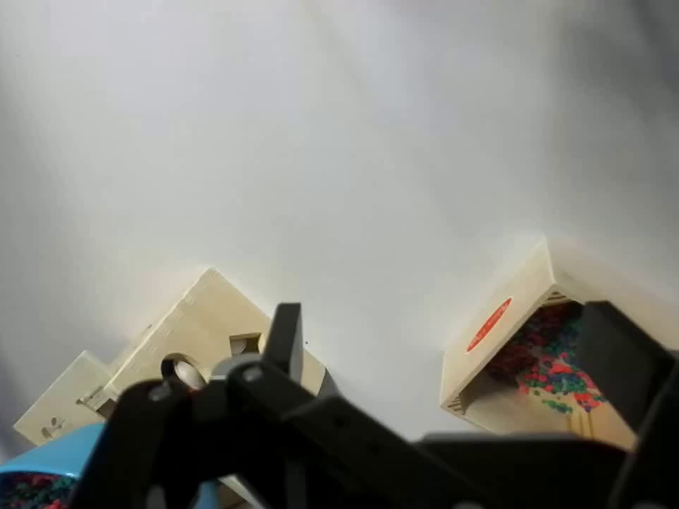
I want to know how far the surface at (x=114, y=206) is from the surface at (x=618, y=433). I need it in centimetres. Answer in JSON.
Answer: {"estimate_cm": 43.1}
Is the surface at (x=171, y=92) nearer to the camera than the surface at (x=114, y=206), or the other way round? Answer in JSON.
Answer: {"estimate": "surface at (x=171, y=92)"}
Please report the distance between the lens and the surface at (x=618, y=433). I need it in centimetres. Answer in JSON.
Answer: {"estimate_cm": 38.0}
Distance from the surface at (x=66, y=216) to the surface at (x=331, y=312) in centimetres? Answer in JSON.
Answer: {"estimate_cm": 24.2}
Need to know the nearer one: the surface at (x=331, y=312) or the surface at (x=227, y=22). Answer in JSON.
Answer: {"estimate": "surface at (x=227, y=22)"}
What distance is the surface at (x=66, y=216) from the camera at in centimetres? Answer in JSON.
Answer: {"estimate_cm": 45.1}
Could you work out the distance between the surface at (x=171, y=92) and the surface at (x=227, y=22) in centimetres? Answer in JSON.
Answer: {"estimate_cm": 6.7}
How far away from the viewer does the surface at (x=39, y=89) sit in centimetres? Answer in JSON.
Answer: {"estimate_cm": 39.3}
